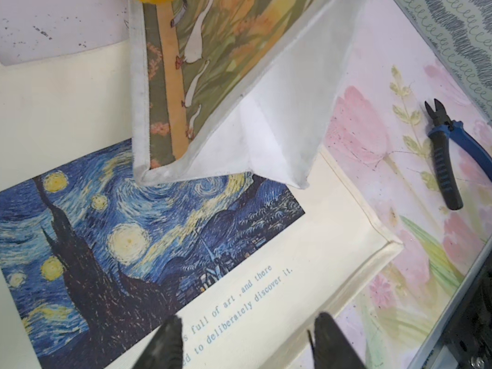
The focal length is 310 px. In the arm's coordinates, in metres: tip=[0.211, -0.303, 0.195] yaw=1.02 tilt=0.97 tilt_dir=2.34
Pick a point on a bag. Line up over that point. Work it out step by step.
Bag: at (20, 264)
Spot straight below the gripper: (170, 325)
Error right in the image ≈ -0.109 m
Error up in the image ≈ 0.036 m
Image right, in the arm's axes = (cos(yaw), sin(yaw)) = (cos(1.02), sin(1.02)) = (0.523, 0.852)
Image up, in the arm's axes = (-sin(yaw), cos(yaw)) = (-0.852, 0.523)
Move = error right · image right + error up · image up = -0.109 · (0.523, 0.852) + 0.036 · (-0.852, 0.523) = (-0.088, -0.074) m
New position = tip + move = (0.211, -0.303) + (-0.088, -0.074) = (0.123, -0.377) m
Length of the move = √((-0.088)² + (-0.074)²) = 0.115 m
Lined up before the move (within 0.02 m)? 0.115 ≥ 0.02, so no
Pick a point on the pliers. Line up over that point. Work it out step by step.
Pliers: at (447, 129)
Spot straight below the gripper: (170, 325)
Error right in the image ≈ 0.346 m
Error up in the image ≈ 0.224 m
Image right, in the arm's axes = (cos(yaw), sin(yaw)) = (cos(1.02), sin(1.02)) = (0.523, 0.852)
Image up, in the arm's axes = (-sin(yaw), cos(yaw)) = (-0.852, 0.523)
Move = error right · image right + error up · image up = 0.346 · (0.523, 0.852) + 0.224 · (-0.852, 0.523) = (-0.010, 0.412) m
New position = tip + move = (0.211, -0.303) + (-0.010, 0.412) = (0.201, 0.109) m
Length of the move = √((-0.010)² + 0.412²) = 0.412 m
Lined up before the move (within 0.02 m)? 0.412 ≥ 0.02, so no
